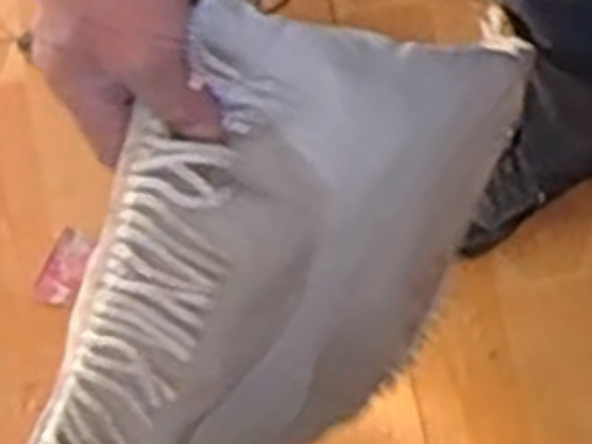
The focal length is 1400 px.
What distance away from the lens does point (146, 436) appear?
1.911 ft

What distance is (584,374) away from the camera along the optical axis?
4.299ft

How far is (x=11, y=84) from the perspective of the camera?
1.372 meters

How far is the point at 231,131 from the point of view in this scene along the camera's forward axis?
0.574 meters

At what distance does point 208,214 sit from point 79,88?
0.072 metres

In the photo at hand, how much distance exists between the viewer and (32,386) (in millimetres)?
1318

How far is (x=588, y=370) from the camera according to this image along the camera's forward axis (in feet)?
4.299

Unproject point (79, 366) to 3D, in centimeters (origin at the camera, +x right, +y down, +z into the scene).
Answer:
(-8.7, 5.9, 56.7)

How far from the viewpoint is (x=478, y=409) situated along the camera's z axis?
4.227 ft

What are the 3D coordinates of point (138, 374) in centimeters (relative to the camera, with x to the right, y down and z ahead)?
(-6.4, 6.2, 57.1)

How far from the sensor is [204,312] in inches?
22.79

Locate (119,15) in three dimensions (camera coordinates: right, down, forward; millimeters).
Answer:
(-63, -74, 508)

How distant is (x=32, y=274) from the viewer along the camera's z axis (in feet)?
4.378
